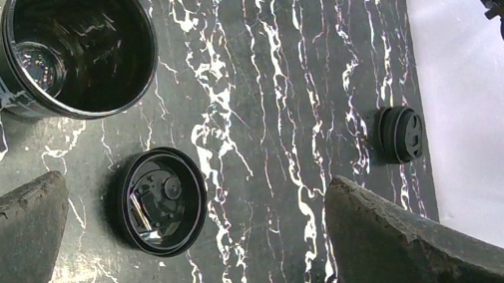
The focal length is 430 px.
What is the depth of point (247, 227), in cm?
44.6
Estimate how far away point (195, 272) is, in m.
0.396
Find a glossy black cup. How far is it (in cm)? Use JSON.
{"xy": [73, 54], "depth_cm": 30.9}
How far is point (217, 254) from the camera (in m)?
0.416
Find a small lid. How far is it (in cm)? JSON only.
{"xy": [164, 189], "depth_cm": 37.6}
